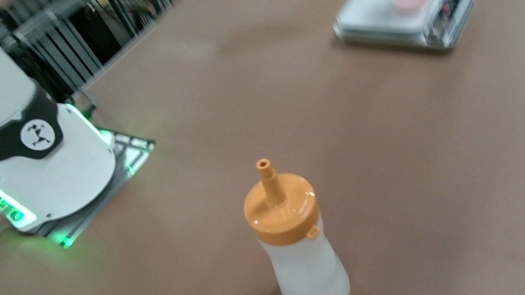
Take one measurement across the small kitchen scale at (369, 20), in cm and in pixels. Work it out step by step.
True size ≈ 20.2 cm
Opposite edges: (344, 6), (467, 18)
Size in the image = √((467 - 344)² + (18 - 6)²) = 124 px
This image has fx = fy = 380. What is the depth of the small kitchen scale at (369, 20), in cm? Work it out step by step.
Depth = focal length × true size / size in the image = 380 × 20.2 / 124 = 61.9 cm
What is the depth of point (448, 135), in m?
0.48
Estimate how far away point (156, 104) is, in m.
0.65
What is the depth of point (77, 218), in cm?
52.6
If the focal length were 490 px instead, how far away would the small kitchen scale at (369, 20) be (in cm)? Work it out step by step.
Depth = focal length × true size / size in the image = 490 × 20.2 / 124 = 79.8 cm
